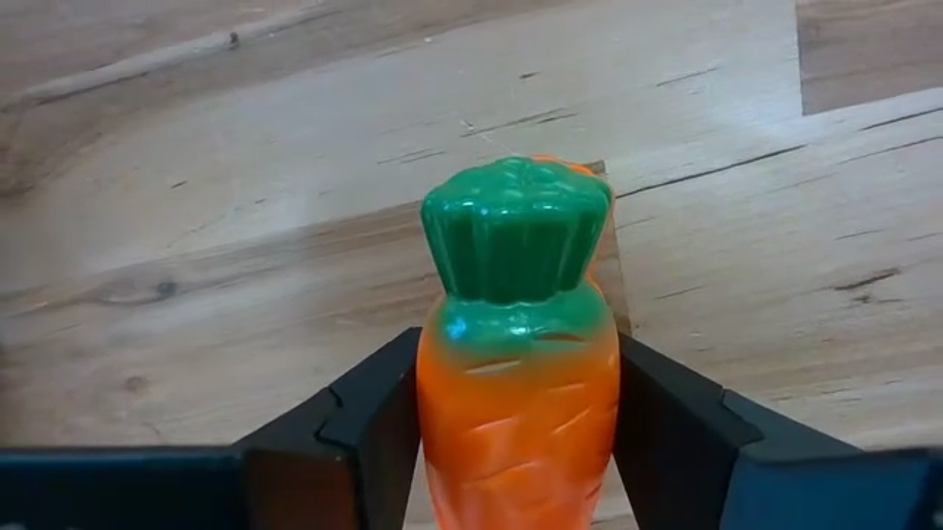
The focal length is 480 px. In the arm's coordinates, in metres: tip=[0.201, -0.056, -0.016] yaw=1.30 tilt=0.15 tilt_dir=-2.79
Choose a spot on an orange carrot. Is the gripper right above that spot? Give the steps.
Orange carrot: at (516, 398)
Where the gripper would land: (519, 352)
Offset right in the image ≈ 0.000 m
Offset up in the image ≈ 0.005 m (measured in the arm's xy plane; from this camera angle, the point appears below the landing spot)
Image right, in the arm's axes = (cos(yaw), sin(yaw)) = (cos(1.30), sin(1.30)) = (0.267, 0.964)
Image up, in the arm's axes = (-sin(yaw), cos(yaw)) = (-0.964, 0.267)
Move = offset right × image right + offset up × image up = 0.000 × (0.267, 0.964) + 0.005 × (-0.964, 0.267) = (-0.005, 0.001) m
Target = tip + move = (0.201, -0.056) + (-0.005, 0.001) = (0.196, -0.055) m
Distance to move = √((-0.005)² + 0.001²) = 0.005 m
Lined up (within 0.02 m)? 0.005 < 0.02, so yes
